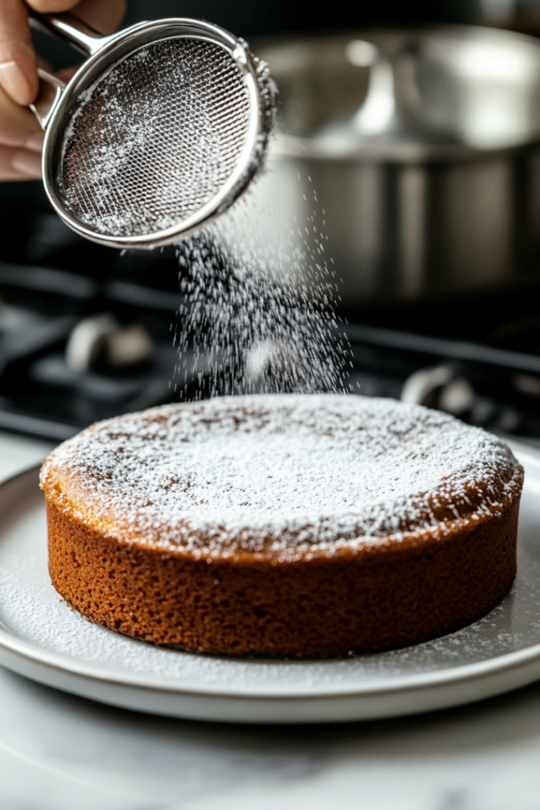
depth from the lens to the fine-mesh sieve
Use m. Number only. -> 0.588
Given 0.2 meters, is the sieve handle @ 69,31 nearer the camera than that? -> Nope
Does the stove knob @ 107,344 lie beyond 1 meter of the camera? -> Nope
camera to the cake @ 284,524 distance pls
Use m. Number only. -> 0.510
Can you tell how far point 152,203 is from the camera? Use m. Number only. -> 0.578
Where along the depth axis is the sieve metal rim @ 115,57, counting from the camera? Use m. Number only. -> 0.576
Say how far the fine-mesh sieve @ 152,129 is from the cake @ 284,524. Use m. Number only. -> 0.174
